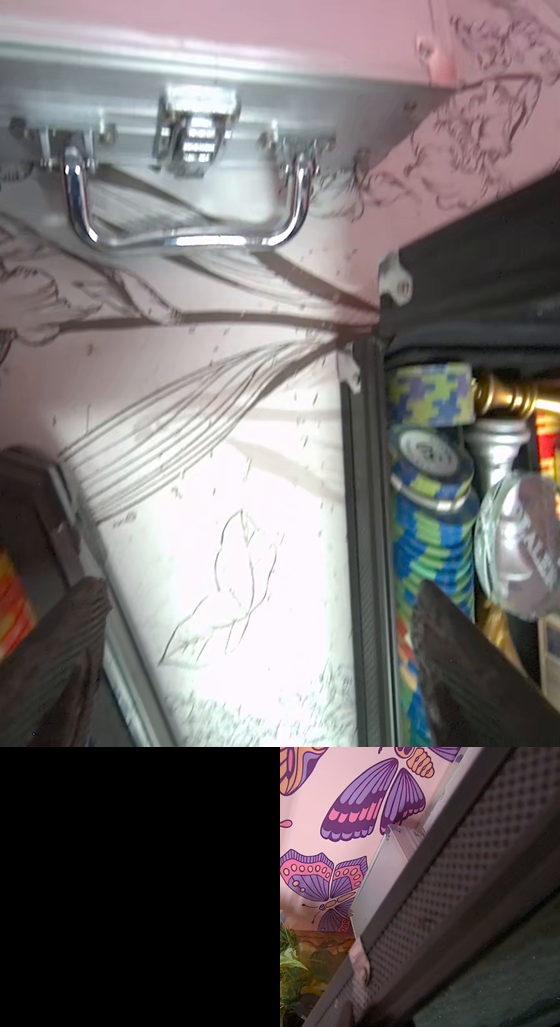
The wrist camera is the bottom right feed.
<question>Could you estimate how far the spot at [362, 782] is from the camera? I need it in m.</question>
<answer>Roughly 0.402 metres.</answer>
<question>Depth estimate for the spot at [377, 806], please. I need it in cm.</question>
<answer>Roughly 44.4 centimetres.</answer>
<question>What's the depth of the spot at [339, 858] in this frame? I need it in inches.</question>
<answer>Roughly 19.4 inches.</answer>
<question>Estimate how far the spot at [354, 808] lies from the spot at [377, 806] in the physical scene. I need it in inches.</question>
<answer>Roughly 1.5 inches.</answer>
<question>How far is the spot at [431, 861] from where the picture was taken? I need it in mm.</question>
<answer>Roughly 67 millimetres.</answer>
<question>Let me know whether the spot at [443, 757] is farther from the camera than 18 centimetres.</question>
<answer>Yes.</answer>
